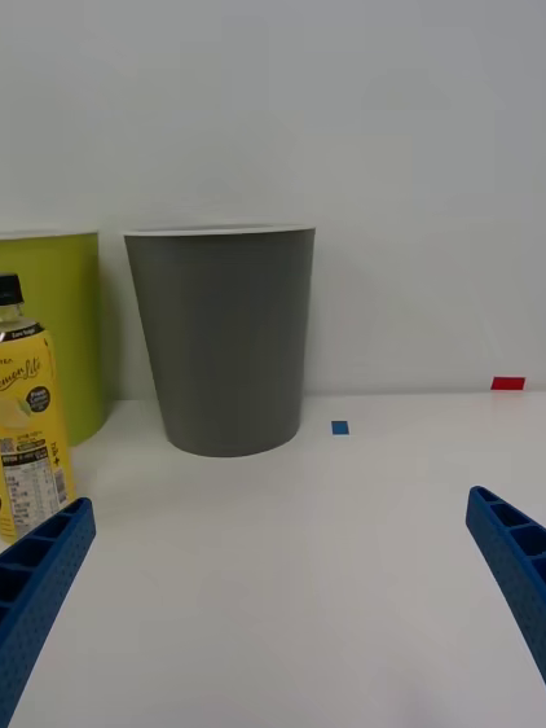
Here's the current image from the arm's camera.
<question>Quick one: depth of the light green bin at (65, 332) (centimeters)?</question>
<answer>52.2 centimeters</answer>
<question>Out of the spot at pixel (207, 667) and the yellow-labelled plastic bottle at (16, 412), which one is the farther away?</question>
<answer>The yellow-labelled plastic bottle at (16, 412)</answer>
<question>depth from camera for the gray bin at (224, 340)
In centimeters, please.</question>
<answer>48.5 centimeters</answer>
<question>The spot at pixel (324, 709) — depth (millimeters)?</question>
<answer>264 millimeters</answer>
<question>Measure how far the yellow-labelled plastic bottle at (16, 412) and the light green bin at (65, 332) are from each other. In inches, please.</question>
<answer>6.6 inches</answer>
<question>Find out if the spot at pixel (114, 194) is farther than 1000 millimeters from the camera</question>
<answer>No</answer>
